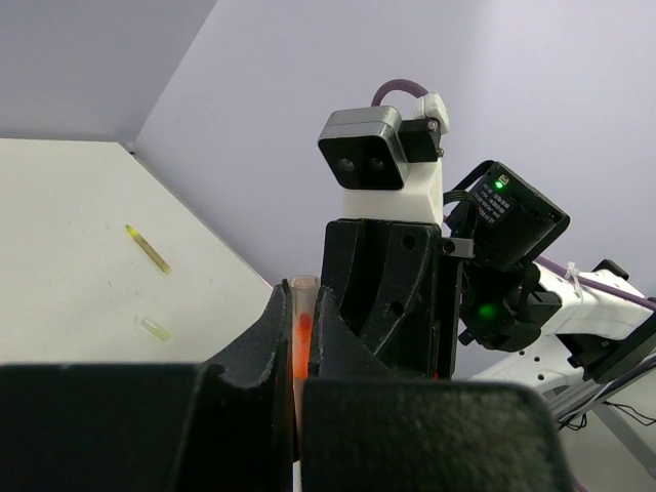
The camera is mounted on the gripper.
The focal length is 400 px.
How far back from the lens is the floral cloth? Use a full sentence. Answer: I don't see the floral cloth anywhere in the frame.
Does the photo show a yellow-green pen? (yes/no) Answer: yes
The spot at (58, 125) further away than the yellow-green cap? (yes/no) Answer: yes
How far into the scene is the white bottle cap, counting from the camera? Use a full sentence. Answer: I don't see any white bottle cap in this image.
